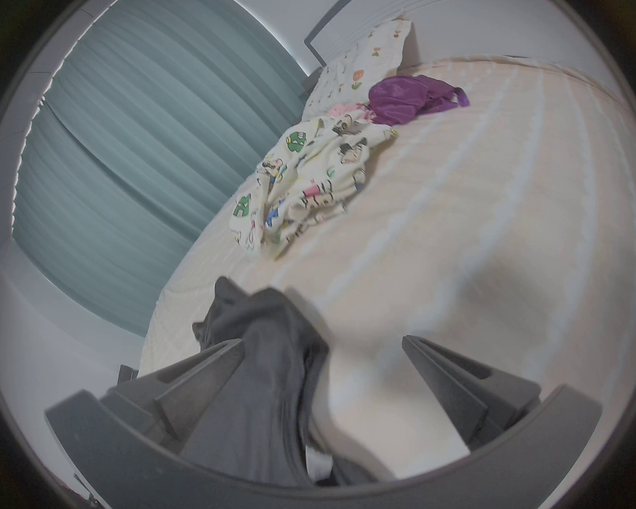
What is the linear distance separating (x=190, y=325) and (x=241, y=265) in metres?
0.217

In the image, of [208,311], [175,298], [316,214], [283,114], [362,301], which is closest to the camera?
[362,301]

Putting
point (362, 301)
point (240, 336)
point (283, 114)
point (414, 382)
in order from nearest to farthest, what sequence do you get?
point (414, 382), point (362, 301), point (240, 336), point (283, 114)

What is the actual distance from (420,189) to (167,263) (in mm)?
1854

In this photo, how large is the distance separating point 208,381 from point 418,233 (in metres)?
0.172

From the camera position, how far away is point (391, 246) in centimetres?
14.7

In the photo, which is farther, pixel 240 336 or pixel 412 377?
pixel 240 336

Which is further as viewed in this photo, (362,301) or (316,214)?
(316,214)

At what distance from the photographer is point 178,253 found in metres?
1.281

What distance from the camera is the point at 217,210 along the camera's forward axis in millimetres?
1283

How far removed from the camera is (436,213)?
135mm

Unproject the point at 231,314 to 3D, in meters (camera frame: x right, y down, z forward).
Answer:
(-0.092, 0.064, 0.167)

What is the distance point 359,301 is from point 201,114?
152.3 cm

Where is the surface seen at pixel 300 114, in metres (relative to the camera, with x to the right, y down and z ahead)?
(-0.141, -1.144, 1.173)

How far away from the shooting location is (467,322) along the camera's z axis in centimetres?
8.3

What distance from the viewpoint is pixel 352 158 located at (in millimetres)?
204

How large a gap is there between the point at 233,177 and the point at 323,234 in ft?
4.364

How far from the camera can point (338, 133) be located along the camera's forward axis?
0.730 ft

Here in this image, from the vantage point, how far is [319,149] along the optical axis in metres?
0.222

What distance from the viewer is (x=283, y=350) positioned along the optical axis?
0.450 ft

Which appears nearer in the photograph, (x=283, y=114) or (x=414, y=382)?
(x=414, y=382)

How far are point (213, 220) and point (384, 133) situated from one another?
98.7 centimetres

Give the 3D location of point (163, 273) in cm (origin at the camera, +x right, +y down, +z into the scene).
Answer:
(-145.0, 17.4, 128.1)
